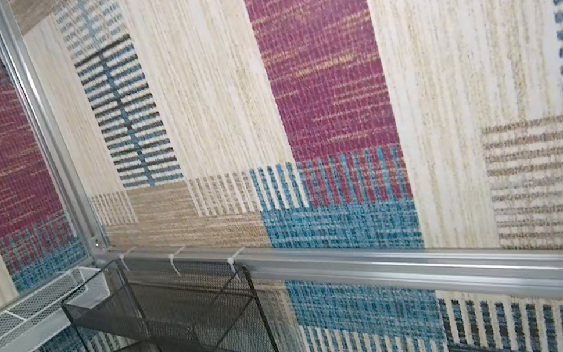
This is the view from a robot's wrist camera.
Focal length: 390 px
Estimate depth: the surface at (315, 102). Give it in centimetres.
45.8 centimetres
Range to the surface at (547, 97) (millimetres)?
359 millimetres
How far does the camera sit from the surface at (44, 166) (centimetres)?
73.9 centimetres
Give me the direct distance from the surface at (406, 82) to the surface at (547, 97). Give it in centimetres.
11.8 centimetres
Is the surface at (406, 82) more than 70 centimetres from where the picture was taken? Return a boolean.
false
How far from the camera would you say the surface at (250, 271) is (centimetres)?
55.5 centimetres
